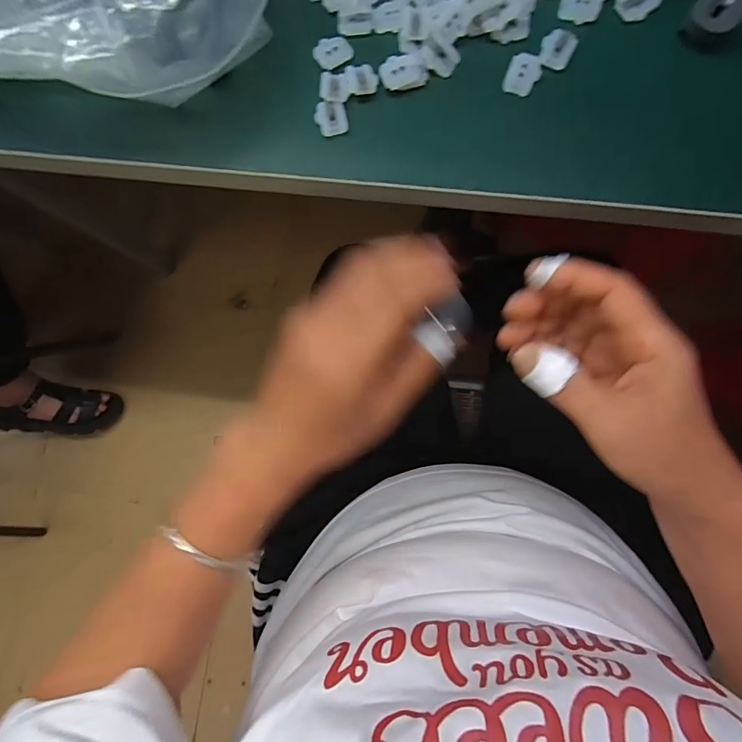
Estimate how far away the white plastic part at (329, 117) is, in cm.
25.3
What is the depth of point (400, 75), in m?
0.24
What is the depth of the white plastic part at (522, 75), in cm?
24.6
